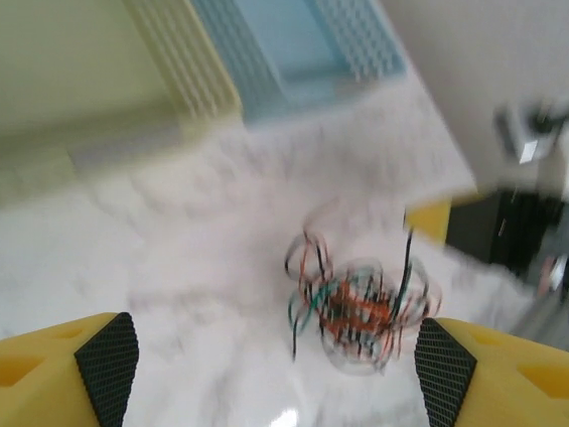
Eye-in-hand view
The z-distance from the camera to the surface at column 121, row 408 is 0.091 meters.
The camera sees the surface at column 154, row 408 at a depth of 0.293 meters.
The distance between the lens and the surface at column 414, row 54 is 0.711 meters.
The distance from the camera to the surface at column 261, row 85 comes out to 0.379 meters.
Of the surface at column 360, row 207 and the surface at column 123, row 285, the one farther from the camera is the surface at column 360, row 207.
The camera depth at the surface at column 99, row 340 is 0.079 meters.
